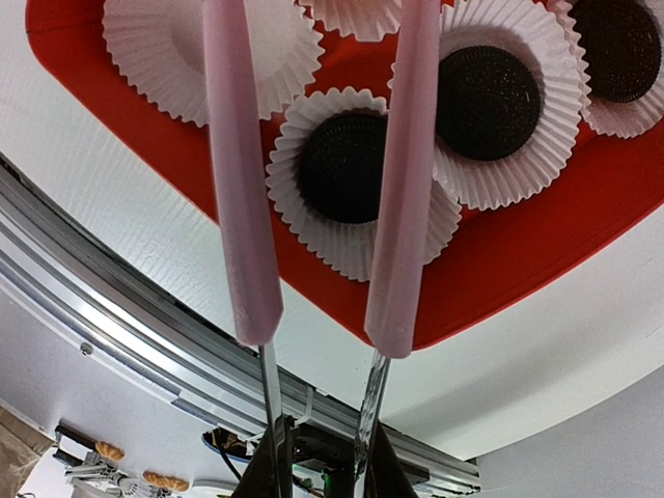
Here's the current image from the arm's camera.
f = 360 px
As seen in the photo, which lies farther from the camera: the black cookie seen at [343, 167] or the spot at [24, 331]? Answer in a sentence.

Comparing the black cookie seen at [343, 167] with the spot at [24, 331], the object at greater depth is the spot at [24, 331].

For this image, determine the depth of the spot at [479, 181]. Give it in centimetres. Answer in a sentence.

The spot at [479, 181] has a depth from the camera of 12.8 cm.

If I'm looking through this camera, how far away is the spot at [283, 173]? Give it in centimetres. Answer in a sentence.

Judging by eye, the spot at [283, 173] is 13.1 cm from the camera.

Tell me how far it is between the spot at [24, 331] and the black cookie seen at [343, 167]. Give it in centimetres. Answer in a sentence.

The spot at [24, 331] and the black cookie seen at [343, 167] are 31.6 cm apart.

